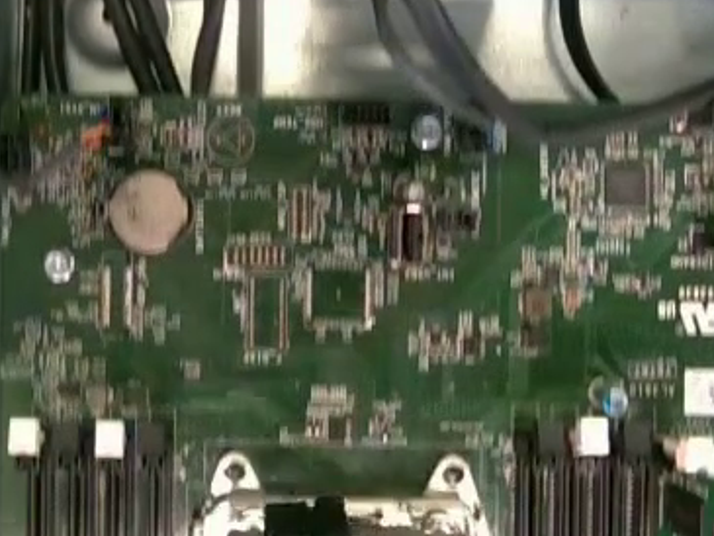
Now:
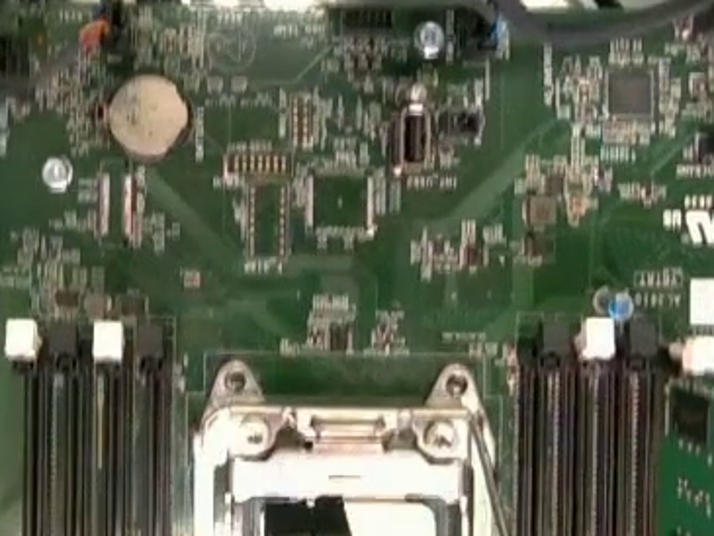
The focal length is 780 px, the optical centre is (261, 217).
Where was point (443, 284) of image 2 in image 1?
[440, 375]
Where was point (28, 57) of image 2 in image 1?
[29, 149]
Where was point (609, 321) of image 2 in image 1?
[603, 420]
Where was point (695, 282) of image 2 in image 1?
[689, 372]
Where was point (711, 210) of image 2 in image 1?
[705, 301]
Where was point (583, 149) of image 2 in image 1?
[579, 241]
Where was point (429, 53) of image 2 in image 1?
[427, 146]
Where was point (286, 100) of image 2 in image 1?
[285, 193]
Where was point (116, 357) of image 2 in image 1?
[117, 454]
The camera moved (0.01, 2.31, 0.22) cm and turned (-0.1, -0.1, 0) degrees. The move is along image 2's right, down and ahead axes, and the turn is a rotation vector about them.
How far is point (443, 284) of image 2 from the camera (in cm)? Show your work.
In image 1: (440, 375)
Lens distortion: small
Without the rotation = (440, 375) rotated by (0.1, 0.1, 0) degrees = (441, 374)
Disparity in y = 374 − 284 = 90 px
Pixels from centre = 374 − 217 = 157 px
Depth = (focal length × move down − pixels from centre × move ahead) ÷ disparity = (780 × 2.31 − 157 × 0.22) ÷ 90 = (1801.8 − 34.54) ÷ 90 = 1767.26 ÷ 90 = 19.6 cm
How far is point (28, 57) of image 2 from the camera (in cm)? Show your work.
In image 1: (29, 149)
Lens distortion: small
Without the rotation = (29, 149) rotated by (0.1, 0.1, 0) degrees = (30, 148)
Disparity in y = 148 − 57 = 91 px
Pixels from centre = 148 − 217 = -69 px
Depth = (focal length × move down − pixels from centre × move ahead) ÷ disparity = (780 × 2.31 − (-69) × 0.22) ÷ 91 = (1801.8 − (-15.18)) ÷ 91 = 1816.98 ÷ 91 = 20.0 cm
